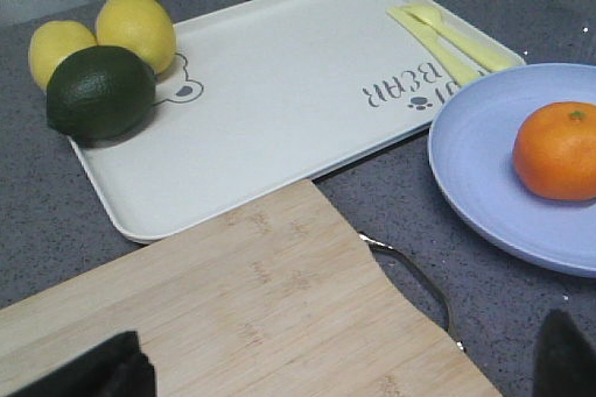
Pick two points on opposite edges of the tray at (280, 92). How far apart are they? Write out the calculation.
Real size ~ 32.7 cm
Opposite edges: (83, 165), (410, 35)
Size in the image = sqrt((410 - 83)**2 + (165 - 35)**2) = 352 px
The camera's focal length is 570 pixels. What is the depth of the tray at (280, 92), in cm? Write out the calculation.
Distance from the camera = focal length * real size / size in the image = 570 * 32.7 / 352 = 53.0 cm
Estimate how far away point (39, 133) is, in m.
0.485
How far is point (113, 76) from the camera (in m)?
0.433
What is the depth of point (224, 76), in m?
0.530
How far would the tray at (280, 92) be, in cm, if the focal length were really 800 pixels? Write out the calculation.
Distance from the camera = focal length * real size / size in the image = 800 * 32.7 / 352 = 74.3 cm
